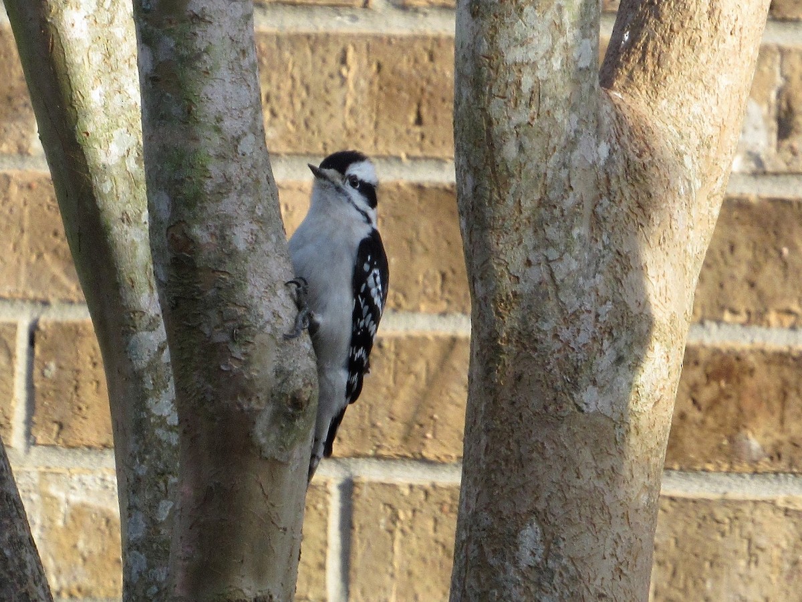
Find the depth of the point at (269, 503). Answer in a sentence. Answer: The range from the camera to the point at (269, 503) is 18.7 in.
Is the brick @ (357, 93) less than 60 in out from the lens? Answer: yes
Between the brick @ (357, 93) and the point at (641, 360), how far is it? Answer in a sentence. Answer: Going straight from the point at (641, 360) to the brick @ (357, 93) covers 9.8 in.
